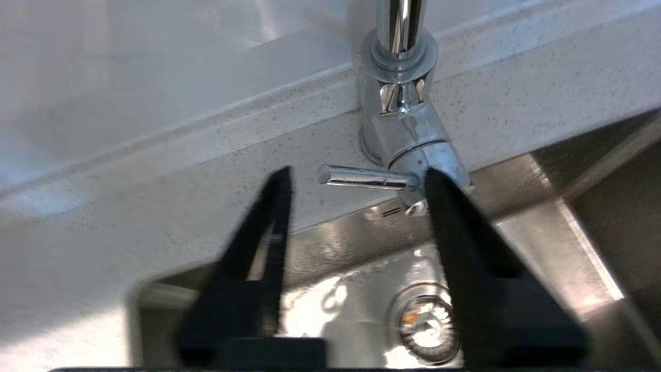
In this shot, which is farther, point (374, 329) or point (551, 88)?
point (374, 329)

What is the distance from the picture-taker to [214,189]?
33.0cm

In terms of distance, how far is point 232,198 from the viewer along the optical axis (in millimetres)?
323

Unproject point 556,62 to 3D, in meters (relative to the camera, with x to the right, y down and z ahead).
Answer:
(0.223, -0.126, 0.329)

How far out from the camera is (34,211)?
339 millimetres

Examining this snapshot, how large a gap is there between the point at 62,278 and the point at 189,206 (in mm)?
128

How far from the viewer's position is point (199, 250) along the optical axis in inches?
11.77

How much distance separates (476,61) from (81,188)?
41.7 centimetres

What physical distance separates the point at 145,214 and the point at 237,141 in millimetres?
114

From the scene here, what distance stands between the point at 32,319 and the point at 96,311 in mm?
59

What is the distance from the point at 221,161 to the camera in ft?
1.13

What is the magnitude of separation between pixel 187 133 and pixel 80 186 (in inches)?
4.88

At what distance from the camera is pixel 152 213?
1.073 ft

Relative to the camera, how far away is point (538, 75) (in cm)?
32.5

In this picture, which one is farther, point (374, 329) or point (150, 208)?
point (374, 329)

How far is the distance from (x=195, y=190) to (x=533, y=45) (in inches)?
14.48

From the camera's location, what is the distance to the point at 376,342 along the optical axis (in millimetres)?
406

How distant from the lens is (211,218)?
31.5 centimetres

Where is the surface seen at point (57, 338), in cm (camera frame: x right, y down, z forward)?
(-23.1, 12.5, 28.4)

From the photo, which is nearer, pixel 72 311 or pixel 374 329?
pixel 72 311

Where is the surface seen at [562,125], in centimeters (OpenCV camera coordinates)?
(20.6, -5.7, 29.7)
